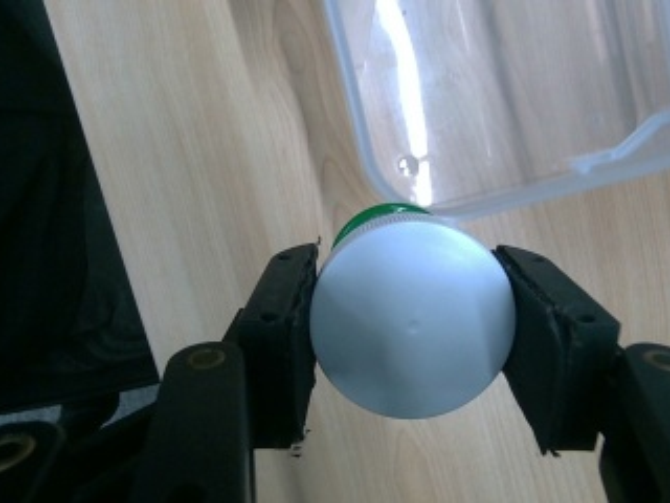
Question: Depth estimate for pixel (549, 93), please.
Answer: About 27.0cm

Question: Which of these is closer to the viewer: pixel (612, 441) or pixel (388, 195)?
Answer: Pixel (612, 441)

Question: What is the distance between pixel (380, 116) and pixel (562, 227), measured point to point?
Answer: About 13.3cm

